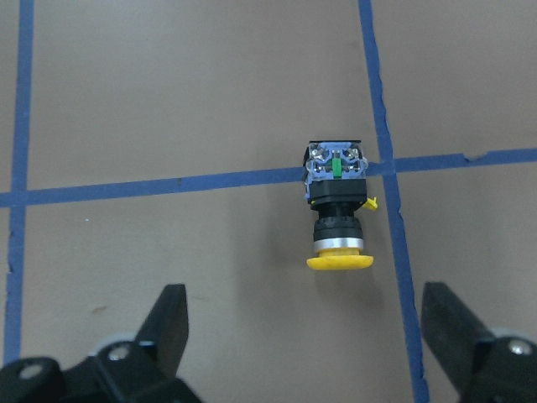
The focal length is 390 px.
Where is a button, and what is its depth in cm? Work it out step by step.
Location: (336, 210)
Edges: (338, 140), (343, 268)
Span in the image = sqrt((343 - 338)**2 + (268 - 140)**2) = 128 px
True span ~ 7.6 cm
Depth = focal length * true span / span in the image = 390 * 7.6 / 128 = 23.2 cm
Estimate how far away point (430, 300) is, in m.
0.136
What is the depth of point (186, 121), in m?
0.260
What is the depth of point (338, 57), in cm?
27.3
